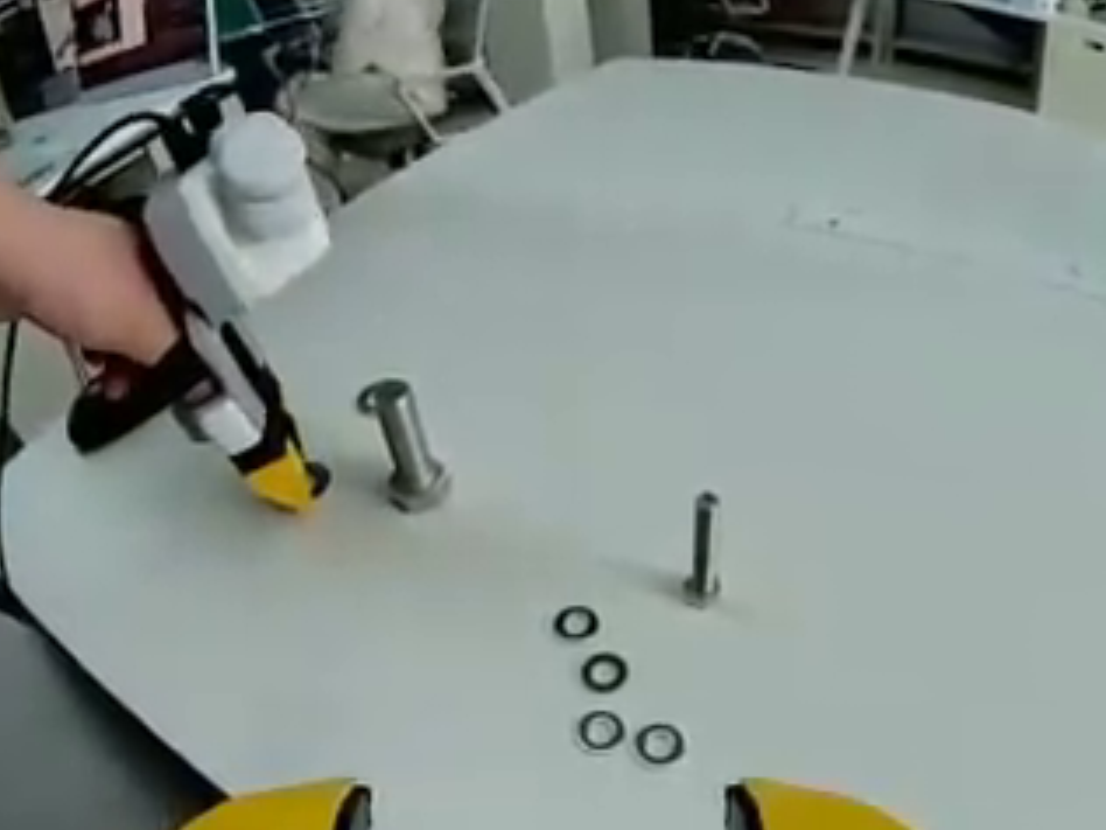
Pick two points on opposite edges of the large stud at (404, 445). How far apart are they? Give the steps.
Real size ≈ 7.2 cm
Endpoints: (380, 379), (427, 508)
Size in the image = √((427 - 380)² + (508 - 379)²) = 137 px
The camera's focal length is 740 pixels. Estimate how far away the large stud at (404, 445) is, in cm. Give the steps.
Distance = focal length × real size / size in the image = 740 × 7.2 / 137 = 38.9 cm
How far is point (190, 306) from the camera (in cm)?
30.4
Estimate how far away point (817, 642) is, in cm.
29.1
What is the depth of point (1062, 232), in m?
0.524
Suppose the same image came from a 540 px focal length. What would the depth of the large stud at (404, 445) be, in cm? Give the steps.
Distance = focal length × real size / size in the image = 540 × 7.2 / 137 = 28.4 cm
